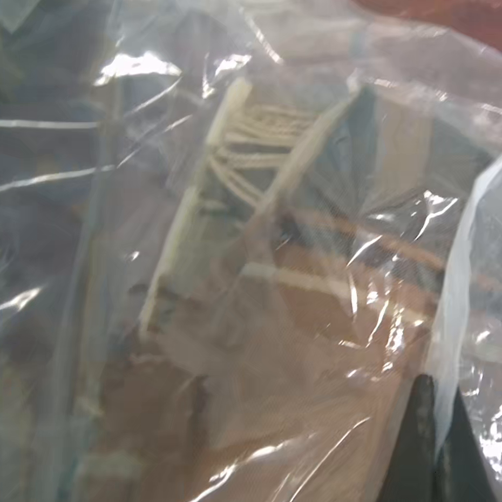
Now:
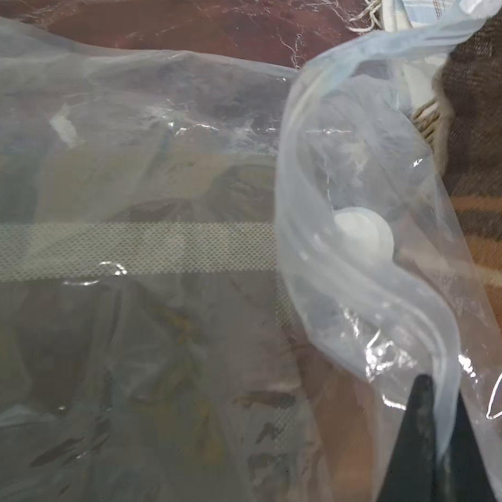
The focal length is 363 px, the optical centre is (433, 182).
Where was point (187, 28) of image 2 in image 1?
[443, 12]
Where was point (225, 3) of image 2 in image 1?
out of view
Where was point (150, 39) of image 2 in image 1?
[416, 19]
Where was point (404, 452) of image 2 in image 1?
on the gripper
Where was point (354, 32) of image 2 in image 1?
out of view
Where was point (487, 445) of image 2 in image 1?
out of view
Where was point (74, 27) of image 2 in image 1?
[364, 1]
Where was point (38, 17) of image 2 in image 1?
out of view
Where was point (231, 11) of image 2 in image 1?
out of view
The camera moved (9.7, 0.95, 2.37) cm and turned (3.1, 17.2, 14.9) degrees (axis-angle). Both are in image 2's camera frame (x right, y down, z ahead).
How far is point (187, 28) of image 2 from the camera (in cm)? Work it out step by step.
In image 1: (443, 12)
Lens distortion: small, but non-square pixels can throw off triangulation
Depth by eye ≈ 36.2 cm
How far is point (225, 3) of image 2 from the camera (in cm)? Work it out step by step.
In image 1: out of view, so can't triangulate
Depth by eye ≈ 39.7 cm
